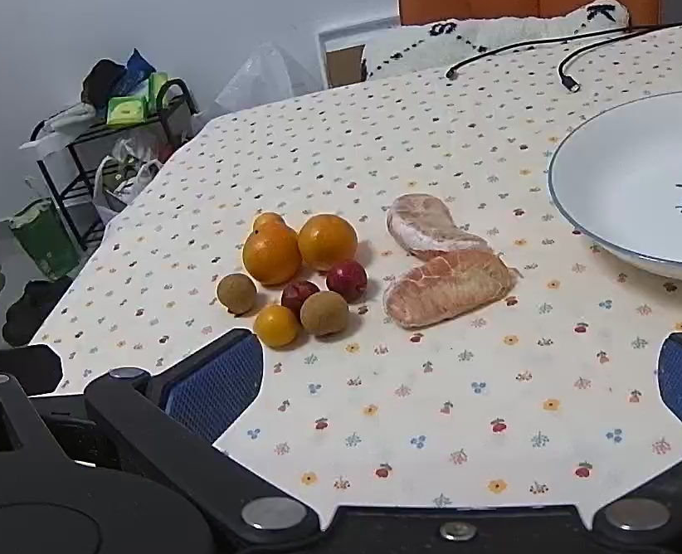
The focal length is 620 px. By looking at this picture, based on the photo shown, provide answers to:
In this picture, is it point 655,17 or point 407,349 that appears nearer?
point 407,349

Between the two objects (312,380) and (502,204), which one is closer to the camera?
(312,380)

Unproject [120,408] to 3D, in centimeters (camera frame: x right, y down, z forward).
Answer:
(-3.2, 1.9, 8.5)

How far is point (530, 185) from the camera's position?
42.2 centimetres

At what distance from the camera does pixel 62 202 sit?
7.213 feet

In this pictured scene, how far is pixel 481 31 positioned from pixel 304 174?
22.21 inches

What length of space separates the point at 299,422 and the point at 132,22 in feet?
6.555

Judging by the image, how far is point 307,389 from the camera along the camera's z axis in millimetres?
333

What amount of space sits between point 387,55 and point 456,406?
2.780ft

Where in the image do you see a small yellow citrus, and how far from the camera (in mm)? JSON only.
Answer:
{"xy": [276, 326], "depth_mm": 359}

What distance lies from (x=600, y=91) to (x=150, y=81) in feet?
5.743

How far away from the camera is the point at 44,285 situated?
2.054 metres

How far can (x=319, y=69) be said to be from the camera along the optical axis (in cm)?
188.2

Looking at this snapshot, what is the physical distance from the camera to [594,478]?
0.233 m

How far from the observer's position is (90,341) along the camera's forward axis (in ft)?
1.427

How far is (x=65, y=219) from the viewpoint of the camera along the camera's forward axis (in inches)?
86.60

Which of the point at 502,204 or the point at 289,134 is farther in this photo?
the point at 289,134

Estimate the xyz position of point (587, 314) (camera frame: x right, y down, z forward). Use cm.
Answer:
(12.7, 2.2, 30.6)

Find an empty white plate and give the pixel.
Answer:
[656,254]
